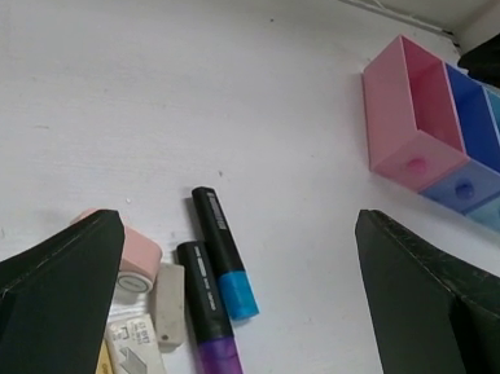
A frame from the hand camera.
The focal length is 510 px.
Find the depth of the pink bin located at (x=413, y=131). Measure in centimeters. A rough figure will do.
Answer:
51 centimeters
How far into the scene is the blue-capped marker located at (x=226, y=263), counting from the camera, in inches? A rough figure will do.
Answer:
14 inches
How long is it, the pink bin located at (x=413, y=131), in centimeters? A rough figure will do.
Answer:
17 centimeters
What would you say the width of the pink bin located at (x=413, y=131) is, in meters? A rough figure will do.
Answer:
0.10 meters
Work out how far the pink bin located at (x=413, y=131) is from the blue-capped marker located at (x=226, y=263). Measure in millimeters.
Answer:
252 millimeters
